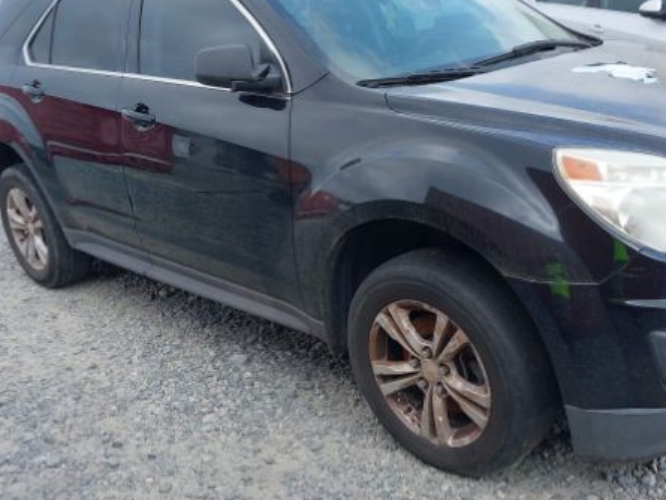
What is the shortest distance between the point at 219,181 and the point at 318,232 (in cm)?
59

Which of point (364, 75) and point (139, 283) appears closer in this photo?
point (364, 75)

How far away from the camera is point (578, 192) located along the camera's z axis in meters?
2.40

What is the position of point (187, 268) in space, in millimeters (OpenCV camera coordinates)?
(-642, 82, 3915)

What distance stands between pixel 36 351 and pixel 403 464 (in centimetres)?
215

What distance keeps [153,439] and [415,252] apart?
1315 millimetres

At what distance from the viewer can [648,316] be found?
2341 millimetres

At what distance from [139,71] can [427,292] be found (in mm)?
1937

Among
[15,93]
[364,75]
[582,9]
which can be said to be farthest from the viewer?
[582,9]

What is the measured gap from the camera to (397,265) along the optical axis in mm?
2860

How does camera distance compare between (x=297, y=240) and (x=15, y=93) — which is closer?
(x=297, y=240)

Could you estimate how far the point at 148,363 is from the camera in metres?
4.11

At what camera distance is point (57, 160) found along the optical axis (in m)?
4.56

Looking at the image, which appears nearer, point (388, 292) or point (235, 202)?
point (388, 292)

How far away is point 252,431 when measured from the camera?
3406mm

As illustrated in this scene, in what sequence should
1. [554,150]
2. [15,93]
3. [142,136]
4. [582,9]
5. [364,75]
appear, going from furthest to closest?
[582,9]
[15,93]
[142,136]
[364,75]
[554,150]

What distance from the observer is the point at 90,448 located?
11.1 ft

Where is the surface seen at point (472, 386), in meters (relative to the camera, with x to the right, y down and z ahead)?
(0.44, 0.44, 2.77)

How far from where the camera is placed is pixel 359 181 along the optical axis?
289 centimetres

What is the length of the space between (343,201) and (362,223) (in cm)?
10

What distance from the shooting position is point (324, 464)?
10.3ft

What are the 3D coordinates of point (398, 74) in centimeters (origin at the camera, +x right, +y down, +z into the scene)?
(24, -65, 321)

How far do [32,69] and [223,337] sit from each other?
1.83 m
